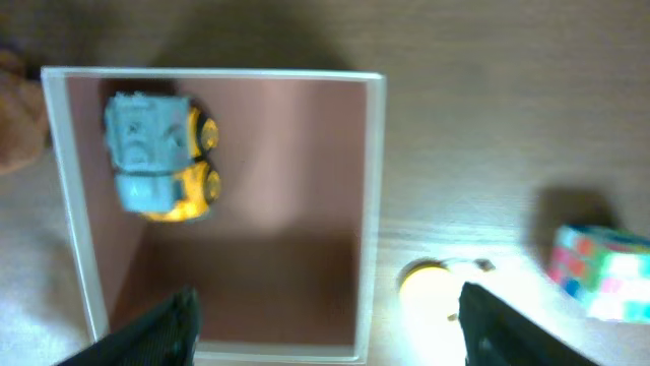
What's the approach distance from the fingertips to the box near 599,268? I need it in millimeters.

132 mm

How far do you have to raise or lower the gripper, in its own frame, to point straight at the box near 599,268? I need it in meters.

0.095 m down

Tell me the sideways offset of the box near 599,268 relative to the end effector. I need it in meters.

0.214 m right

